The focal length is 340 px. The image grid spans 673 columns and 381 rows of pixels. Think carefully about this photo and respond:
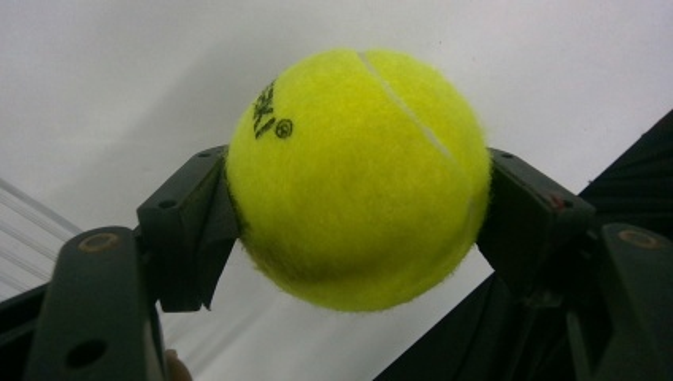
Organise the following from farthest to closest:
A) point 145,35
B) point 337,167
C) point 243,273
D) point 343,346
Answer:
point 343,346 > point 243,273 > point 145,35 > point 337,167

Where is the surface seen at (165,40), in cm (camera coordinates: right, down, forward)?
(-6.6, -5.9, 13.4)

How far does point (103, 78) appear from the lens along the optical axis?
0.133 m

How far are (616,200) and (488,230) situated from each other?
0.758ft

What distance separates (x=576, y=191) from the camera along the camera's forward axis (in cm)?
18.9

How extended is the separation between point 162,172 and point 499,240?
5.18 inches

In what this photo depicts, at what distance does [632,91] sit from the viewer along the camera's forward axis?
0.179 meters

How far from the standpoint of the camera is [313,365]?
0.189 meters

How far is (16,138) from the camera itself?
0.133 meters

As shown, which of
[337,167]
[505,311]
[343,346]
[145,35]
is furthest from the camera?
[505,311]

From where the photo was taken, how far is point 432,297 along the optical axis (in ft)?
0.629

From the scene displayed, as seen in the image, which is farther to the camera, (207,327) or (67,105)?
(207,327)

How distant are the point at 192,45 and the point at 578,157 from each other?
0.650 feet

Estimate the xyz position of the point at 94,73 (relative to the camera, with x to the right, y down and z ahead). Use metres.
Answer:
(-0.093, -0.045, 0.132)

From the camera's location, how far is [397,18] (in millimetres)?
147

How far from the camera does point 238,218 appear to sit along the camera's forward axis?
3.35 inches

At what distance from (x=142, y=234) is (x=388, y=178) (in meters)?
0.052

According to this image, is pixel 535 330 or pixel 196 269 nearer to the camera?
pixel 196 269

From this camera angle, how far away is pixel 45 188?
0.140m

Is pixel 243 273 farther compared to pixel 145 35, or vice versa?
pixel 243 273

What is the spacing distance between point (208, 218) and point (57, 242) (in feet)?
0.358

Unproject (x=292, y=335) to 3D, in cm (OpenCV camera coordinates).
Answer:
(-2.2, 7.7, 18.1)

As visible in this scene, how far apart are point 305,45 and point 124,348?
12.8 centimetres
